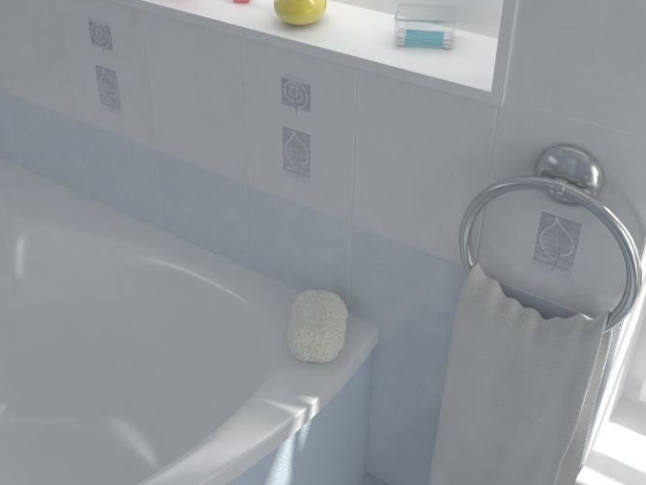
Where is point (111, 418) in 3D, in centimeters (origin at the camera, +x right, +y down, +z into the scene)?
(-51, 42, 200)

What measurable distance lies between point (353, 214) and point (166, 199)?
52cm

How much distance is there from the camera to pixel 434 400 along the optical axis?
1.72 metres

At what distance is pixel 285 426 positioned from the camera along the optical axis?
4.89 ft

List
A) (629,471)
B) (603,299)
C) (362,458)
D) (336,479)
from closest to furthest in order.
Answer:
(603,299)
(629,471)
(336,479)
(362,458)

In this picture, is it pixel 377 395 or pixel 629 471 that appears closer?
pixel 629 471

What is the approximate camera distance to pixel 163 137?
5.89ft

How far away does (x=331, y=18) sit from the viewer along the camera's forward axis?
1.54 m

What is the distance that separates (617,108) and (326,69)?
19.3 inches

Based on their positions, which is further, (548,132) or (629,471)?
(629,471)

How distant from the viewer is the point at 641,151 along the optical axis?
1.22m

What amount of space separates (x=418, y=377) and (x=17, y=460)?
96 cm

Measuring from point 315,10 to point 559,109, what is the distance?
18.6 inches

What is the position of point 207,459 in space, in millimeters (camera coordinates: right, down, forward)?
(-195, 365, 1422)

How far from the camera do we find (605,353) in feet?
4.61

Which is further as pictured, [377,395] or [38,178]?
[38,178]

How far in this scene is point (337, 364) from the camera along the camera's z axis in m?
1.61

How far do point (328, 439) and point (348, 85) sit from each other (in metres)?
0.70

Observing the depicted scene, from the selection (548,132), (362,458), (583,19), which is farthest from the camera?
(362,458)

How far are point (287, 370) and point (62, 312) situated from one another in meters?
0.67

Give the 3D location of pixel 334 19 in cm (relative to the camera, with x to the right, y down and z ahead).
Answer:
(2, -41, 154)

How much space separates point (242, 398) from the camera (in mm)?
1736

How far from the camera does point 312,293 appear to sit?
5.45 ft
